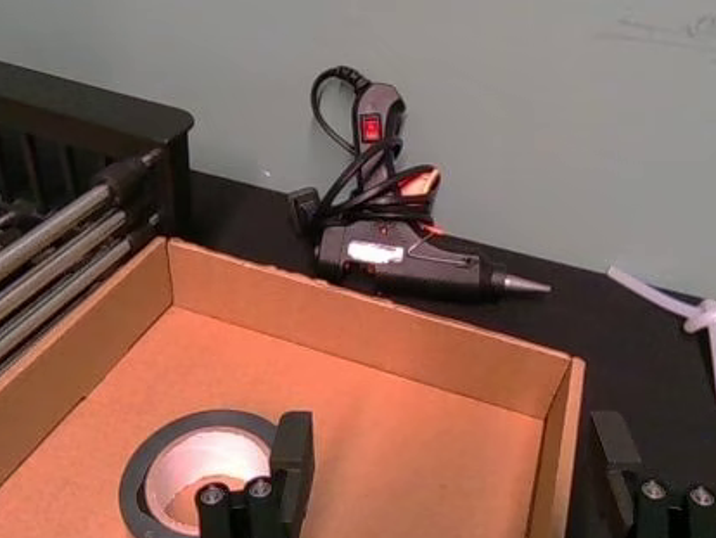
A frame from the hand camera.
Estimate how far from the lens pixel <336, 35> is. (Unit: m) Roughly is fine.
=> 0.37m
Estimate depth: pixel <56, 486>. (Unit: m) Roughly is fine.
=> 0.27m
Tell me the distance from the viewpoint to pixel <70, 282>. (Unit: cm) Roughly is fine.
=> 29cm
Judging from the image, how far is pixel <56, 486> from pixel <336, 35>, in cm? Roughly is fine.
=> 25cm
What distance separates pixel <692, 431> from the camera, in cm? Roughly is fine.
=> 30cm
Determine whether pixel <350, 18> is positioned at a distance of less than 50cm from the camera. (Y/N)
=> Y
